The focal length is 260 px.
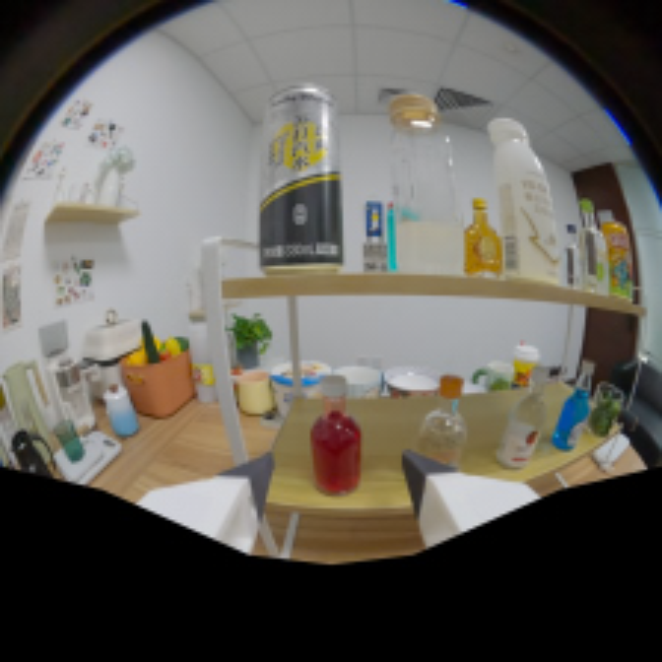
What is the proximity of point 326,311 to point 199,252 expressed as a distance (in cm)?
105.0

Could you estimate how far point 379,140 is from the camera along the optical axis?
65.52 inches

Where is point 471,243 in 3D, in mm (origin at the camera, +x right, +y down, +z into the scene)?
(152, -97, 239)

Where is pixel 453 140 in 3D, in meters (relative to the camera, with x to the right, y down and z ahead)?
(1.080, -1.702, 1.583)

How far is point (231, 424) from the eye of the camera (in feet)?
0.498

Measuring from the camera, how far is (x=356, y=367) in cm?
63.8

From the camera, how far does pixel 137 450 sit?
0.392 m

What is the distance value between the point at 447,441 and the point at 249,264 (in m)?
2.040

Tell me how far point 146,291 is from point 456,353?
2.171 metres

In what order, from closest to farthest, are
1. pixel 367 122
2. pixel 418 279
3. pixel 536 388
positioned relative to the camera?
1. pixel 418 279
2. pixel 536 388
3. pixel 367 122

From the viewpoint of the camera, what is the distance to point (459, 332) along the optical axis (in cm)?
194.5

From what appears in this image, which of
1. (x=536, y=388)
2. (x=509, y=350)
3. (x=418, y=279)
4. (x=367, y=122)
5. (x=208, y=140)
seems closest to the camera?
(x=418, y=279)

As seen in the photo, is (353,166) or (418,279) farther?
(353,166)

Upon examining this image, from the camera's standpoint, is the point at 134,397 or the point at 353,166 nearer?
the point at 134,397

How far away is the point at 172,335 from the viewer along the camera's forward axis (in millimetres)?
1097

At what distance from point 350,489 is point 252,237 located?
2055 millimetres

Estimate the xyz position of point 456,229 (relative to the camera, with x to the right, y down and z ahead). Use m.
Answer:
(0.079, -0.066, 0.141)

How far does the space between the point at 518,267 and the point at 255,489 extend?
0.690 feet

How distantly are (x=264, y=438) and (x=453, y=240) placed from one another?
19.96 inches

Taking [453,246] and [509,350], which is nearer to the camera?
[453,246]

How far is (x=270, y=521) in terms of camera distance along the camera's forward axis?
0.290m

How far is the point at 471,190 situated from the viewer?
1682mm

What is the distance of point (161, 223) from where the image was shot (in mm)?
917
